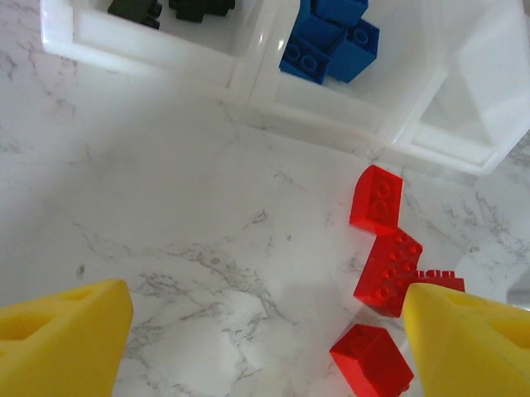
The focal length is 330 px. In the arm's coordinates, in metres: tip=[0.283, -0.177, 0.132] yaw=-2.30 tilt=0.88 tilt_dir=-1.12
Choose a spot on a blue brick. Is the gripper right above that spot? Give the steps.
Blue brick: at (341, 11)
Spot straight below the gripper: (185, 291)
Error right in the picture ≈ 0.083 m
Error up in the picture ≈ 0.196 m
Picture right, in the arm's axes = (cos(yaw), sin(yaw)) = (cos(-2.30), sin(-2.30)) = (-0.666, -0.746)
Picture up, in the arm's axes = (-sin(yaw), cos(yaw)) = (0.746, -0.666)
Move = error right · picture right + error up · picture up = 0.083 · (-0.666, -0.746) + 0.196 · (0.746, -0.666) = (0.091, -0.192) m
Goal = tip + move = (0.283, -0.177) + (0.091, -0.192) = (0.374, -0.369) m
Distance to move = √(0.091² + (-0.192)²) = 0.212 m
Lined up (within 0.02 m)? 0.212 ≥ 0.02, so no
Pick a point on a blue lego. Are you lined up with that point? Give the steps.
Blue lego: at (354, 53)
Spot straight below the gripper: (185, 291)
Error right in the picture ≈ 0.109 m
Error up in the picture ≈ 0.183 m
Picture right, in the arm's axes = (cos(yaw), sin(yaw)) = (cos(-2.30), sin(-2.30)) = (-0.666, -0.746)
Picture up, in the arm's axes = (-sin(yaw), cos(yaw)) = (0.746, -0.666)
Move = error right · picture right + error up · picture up = 0.109 · (-0.666, -0.746) + 0.183 · (0.746, -0.666) = (0.064, -0.203) m
Goal = tip + move = (0.283, -0.177) + (0.064, -0.203) = (0.347, -0.380) m
Distance to move = √(0.064² + (-0.203)²) = 0.213 m
Lined up (within 0.02 m)? 0.213 ≥ 0.02, so no
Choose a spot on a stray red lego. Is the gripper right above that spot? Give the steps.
Stray red lego: at (367, 356)
Spot straight below the gripper: (185, 291)
Error right in the picture ≈ 0.110 m
Error up in the picture ≈ -0.038 m
Picture right, in the arm's axes = (cos(yaw), sin(yaw)) = (cos(-2.30), sin(-2.30)) = (-0.666, -0.746)
Picture up, in the arm's axes = (-sin(yaw), cos(yaw)) = (0.746, -0.666)
Move = error right · picture right + error up · picture up = 0.110 · (-0.666, -0.746) + (-0.038) · (0.746, -0.666) = (-0.102, -0.057) m
Goal = tip + move = (0.283, -0.177) + (-0.102, -0.057) = (0.181, -0.234) m
Distance to move = √((-0.102)² + (-0.057)²) = 0.117 m
Lined up (within 0.02 m)? 0.117 ≥ 0.02, so no
